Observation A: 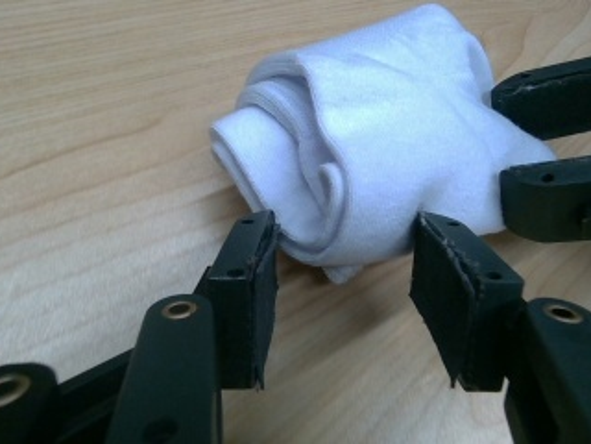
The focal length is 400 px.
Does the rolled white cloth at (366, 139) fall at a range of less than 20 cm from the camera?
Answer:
yes
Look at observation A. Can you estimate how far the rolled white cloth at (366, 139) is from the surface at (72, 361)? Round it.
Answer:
Approximately 8 cm.
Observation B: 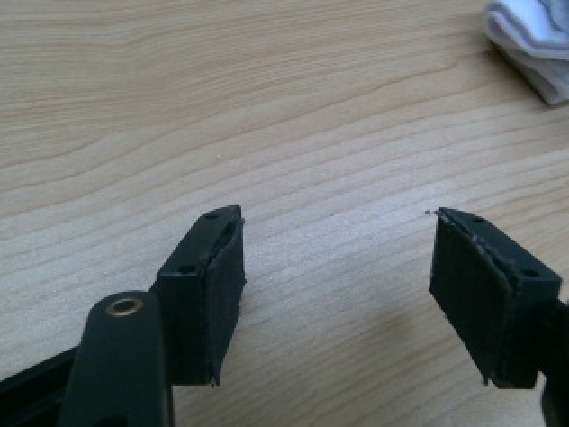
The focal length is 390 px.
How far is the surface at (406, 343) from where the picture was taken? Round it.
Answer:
I'd say 11 cm.
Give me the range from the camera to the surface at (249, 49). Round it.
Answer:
I'd estimate 17 cm.
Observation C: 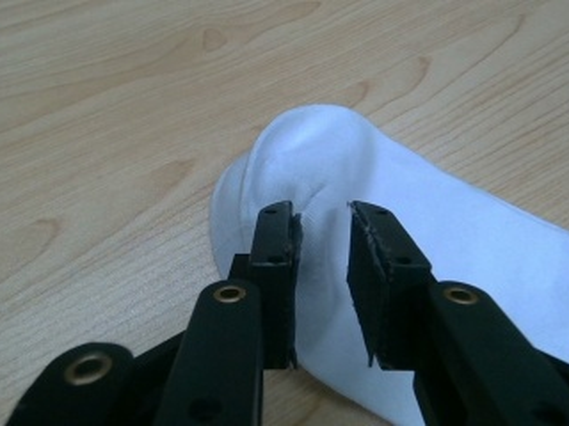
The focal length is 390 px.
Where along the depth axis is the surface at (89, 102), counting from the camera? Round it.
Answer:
I'd say 16 cm.
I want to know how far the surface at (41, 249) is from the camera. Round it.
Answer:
Depth: 13 cm.
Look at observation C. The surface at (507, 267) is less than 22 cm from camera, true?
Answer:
yes
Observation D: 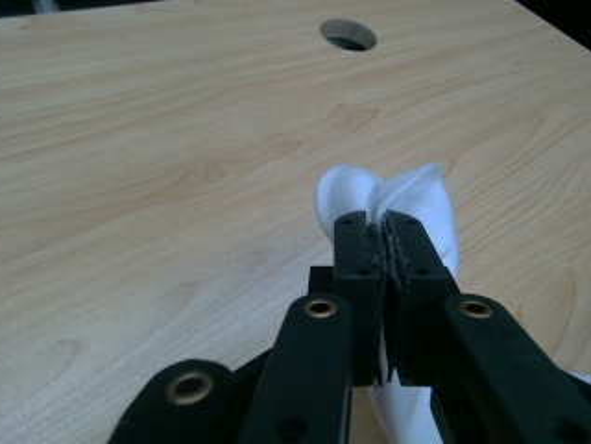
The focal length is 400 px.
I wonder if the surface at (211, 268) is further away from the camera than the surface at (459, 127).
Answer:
no
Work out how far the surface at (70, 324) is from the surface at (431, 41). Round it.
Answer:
Roughly 35 cm.
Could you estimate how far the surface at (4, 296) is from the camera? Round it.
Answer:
I'd say 17 cm.
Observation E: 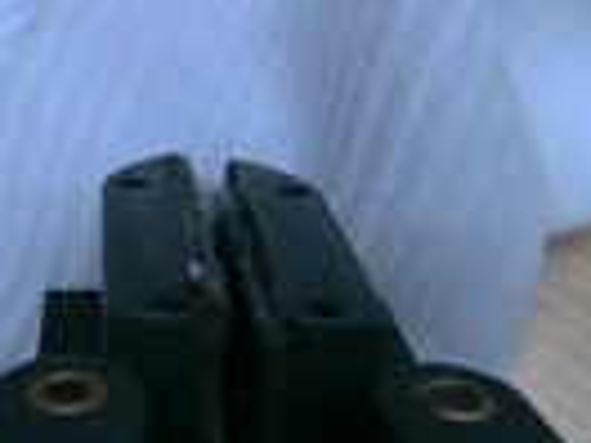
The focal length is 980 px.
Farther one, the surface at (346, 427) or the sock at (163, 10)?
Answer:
I think the sock at (163, 10).
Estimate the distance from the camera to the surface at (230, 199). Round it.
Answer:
10 cm from the camera.
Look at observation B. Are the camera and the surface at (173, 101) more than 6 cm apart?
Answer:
yes
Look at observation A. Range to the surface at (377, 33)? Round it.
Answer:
I'd estimate 11 cm.
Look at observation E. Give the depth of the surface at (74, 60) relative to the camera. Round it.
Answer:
It's about 11 cm away.
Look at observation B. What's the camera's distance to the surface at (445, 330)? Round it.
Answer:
Its depth is about 11 cm.
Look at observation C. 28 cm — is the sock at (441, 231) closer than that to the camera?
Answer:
yes
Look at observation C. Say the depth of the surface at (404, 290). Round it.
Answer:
Maybe 7 cm.
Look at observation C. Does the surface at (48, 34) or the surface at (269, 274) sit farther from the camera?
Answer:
My answer is the surface at (48, 34).
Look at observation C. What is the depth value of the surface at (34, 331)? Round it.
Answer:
Maybe 12 cm.
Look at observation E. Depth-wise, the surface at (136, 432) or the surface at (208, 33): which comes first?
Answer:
The surface at (136, 432), it seems.
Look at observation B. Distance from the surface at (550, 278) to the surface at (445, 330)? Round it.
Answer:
5 cm
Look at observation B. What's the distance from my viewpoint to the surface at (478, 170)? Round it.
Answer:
Looks like 15 cm.
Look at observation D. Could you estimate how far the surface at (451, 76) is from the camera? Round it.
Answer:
Somewhere near 32 cm.
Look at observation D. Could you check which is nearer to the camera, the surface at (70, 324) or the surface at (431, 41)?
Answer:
the surface at (70, 324)
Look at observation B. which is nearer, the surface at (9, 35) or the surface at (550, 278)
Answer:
The surface at (550, 278) is closer to the camera.
